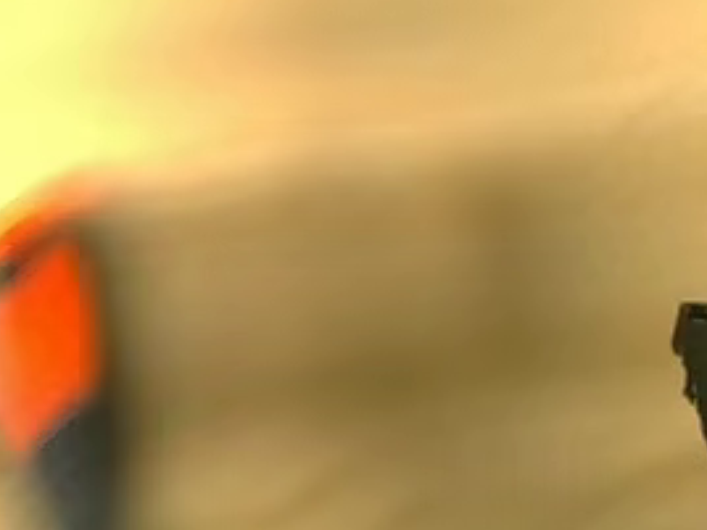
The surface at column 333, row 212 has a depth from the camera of 20.3 centimetres.
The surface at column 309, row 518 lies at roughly 18.0 centimetres from the camera.
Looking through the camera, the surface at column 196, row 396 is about 18.7 centimetres away.
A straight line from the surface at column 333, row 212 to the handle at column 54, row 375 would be 6.1 centimetres long.
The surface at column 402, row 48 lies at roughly 21.9 centimetres from the camera.
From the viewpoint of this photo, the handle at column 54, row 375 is 18.6 centimetres away.
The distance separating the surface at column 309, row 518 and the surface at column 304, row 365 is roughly 2.7 centimetres.
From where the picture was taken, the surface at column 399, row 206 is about 20.4 centimetres away.
